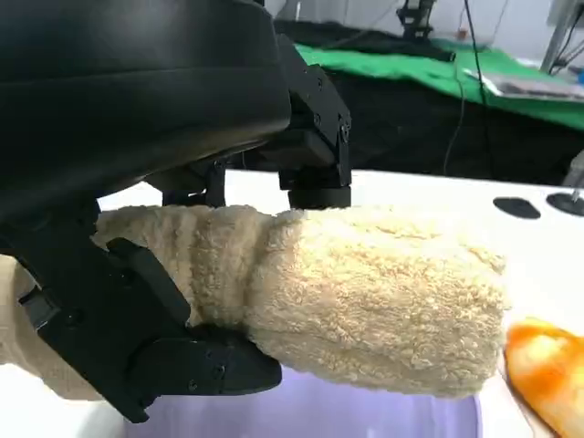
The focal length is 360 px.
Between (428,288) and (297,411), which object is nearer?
(428,288)

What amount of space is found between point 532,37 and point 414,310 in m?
2.096

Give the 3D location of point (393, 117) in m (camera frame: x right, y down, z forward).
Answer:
(0.199, -0.213, 0.737)

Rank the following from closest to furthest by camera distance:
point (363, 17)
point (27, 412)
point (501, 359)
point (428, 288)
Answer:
1. point (428, 288)
2. point (27, 412)
3. point (501, 359)
4. point (363, 17)

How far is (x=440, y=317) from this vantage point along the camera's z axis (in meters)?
0.090

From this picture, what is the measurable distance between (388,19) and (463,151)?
3.036ft

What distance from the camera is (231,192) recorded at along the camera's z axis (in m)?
0.445

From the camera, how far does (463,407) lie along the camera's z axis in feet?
0.655

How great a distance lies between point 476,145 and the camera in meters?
0.750

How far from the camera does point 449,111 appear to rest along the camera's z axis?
0.723 m

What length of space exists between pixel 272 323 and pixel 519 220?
44.4cm

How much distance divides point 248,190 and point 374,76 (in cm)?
41.4

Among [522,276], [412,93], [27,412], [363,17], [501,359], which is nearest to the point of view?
[27,412]

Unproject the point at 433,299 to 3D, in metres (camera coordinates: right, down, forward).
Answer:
(0.035, 0.020, 0.090)

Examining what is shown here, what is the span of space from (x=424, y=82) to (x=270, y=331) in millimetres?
726

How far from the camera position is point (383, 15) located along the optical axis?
139.8cm

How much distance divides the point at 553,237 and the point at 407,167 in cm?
40.2

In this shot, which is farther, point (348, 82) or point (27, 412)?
point (348, 82)

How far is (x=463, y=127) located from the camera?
0.735 metres

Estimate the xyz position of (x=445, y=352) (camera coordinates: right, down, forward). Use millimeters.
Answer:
(38, 34, 91)

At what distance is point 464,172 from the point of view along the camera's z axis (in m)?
0.778

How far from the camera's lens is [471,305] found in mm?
90

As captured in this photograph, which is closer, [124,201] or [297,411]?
[297,411]
